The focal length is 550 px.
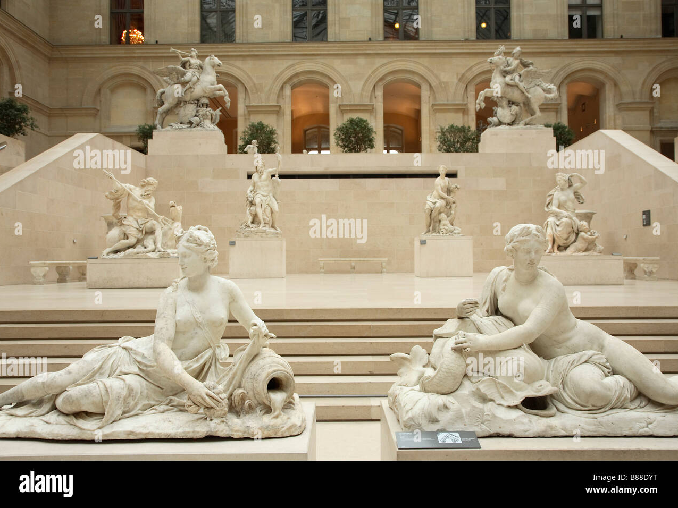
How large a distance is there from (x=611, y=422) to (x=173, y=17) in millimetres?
27642

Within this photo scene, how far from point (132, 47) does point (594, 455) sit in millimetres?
27128

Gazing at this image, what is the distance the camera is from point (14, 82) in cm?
2279

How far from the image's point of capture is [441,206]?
1357 centimetres

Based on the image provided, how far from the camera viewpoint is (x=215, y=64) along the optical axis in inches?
675

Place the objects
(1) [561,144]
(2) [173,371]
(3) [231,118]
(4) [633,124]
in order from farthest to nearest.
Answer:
(3) [231,118]
(4) [633,124]
(1) [561,144]
(2) [173,371]

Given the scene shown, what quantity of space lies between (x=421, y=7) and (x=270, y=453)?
26.9m

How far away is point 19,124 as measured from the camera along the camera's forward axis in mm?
15011

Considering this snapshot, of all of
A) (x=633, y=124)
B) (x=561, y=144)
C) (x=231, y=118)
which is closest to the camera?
(x=561, y=144)

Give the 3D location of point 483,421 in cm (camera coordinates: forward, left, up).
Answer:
(304, -80, -93)

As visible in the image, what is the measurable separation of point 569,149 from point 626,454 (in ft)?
53.7

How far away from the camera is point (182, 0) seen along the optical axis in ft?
85.5

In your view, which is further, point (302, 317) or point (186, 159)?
point (186, 159)

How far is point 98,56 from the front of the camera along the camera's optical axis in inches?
1002

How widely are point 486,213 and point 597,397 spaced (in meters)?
13.8

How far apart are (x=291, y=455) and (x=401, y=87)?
87.1 feet

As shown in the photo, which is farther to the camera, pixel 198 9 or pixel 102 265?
pixel 198 9

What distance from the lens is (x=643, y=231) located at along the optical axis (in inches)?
519

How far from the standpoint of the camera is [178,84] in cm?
1735

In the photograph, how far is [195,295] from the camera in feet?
11.1

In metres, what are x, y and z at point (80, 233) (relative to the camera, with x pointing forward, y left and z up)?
(13.93, 6.59, 0.53)

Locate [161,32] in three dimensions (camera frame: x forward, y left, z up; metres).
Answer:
(25.86, 8.40, 10.50)

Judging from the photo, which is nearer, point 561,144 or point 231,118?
point 561,144
